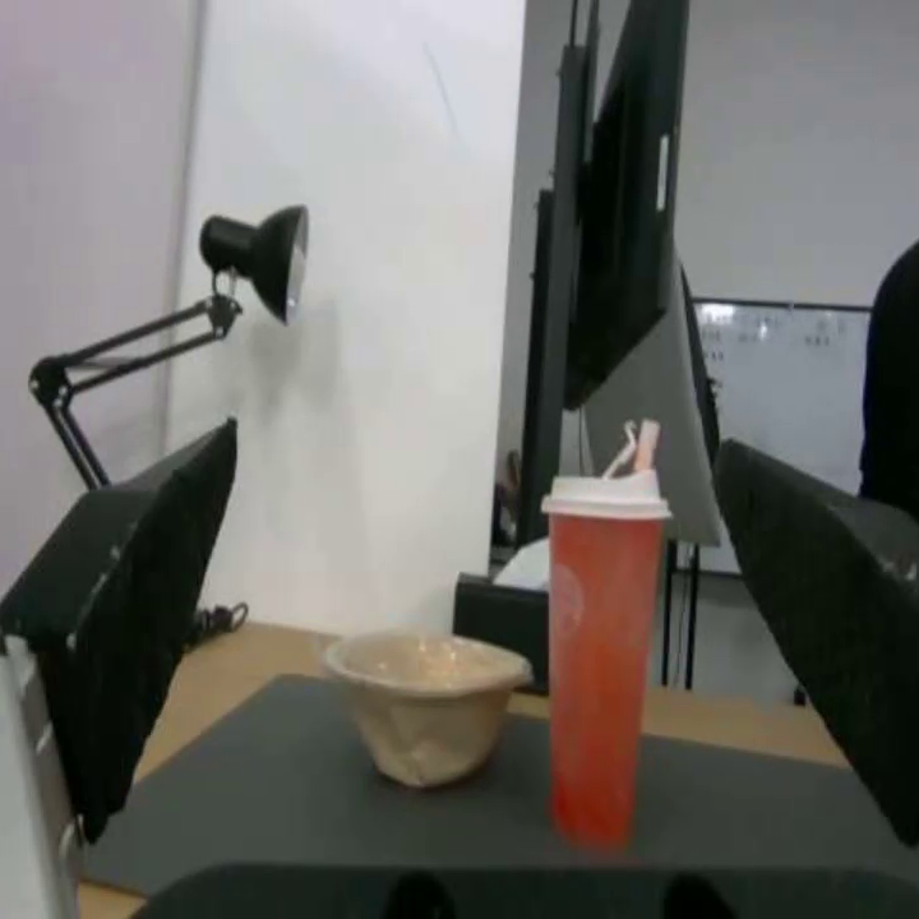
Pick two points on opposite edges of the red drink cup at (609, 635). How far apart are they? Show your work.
True span: about 7.0 cm
Edge pixels: (549, 637), (651, 634)
Apparent span = sqrt((651 - 549)^2 + (637 - 634)^2) = 102 px
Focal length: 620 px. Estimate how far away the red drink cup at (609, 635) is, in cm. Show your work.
Depth = focal length * true span / apparent span = 620 * 7.0 / 102 = 42.5 cm
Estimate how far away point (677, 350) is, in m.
1.77
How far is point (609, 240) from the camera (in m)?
1.05
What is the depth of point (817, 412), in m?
2.87
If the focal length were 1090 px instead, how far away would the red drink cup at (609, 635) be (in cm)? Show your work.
Depth = focal length * true span / apparent span = 1090 * 7.0 / 102 = 74.8 cm
